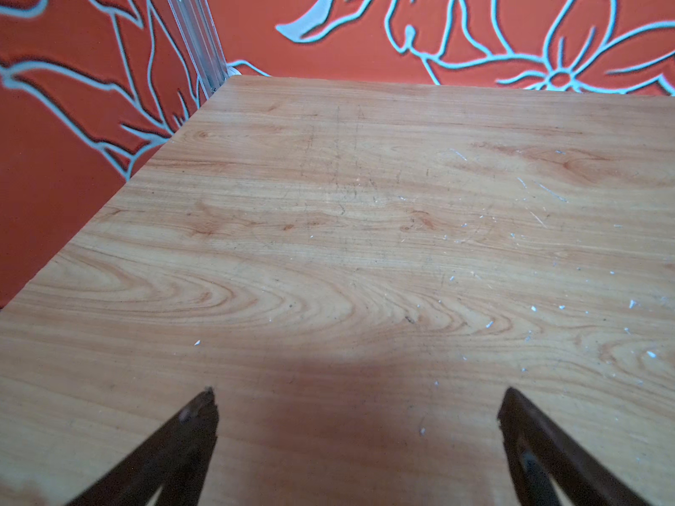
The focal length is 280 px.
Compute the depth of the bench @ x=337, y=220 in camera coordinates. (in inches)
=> About 9.5 inches.
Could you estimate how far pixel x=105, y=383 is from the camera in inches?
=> About 7.0 inches.
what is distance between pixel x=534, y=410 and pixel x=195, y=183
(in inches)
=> About 12.0 inches.
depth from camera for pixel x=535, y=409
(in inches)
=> About 4.4 inches.
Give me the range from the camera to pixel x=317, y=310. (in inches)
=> About 7.7 inches.
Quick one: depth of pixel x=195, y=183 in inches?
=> About 11.3 inches.
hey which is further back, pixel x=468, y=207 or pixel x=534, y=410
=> Pixel x=468, y=207.
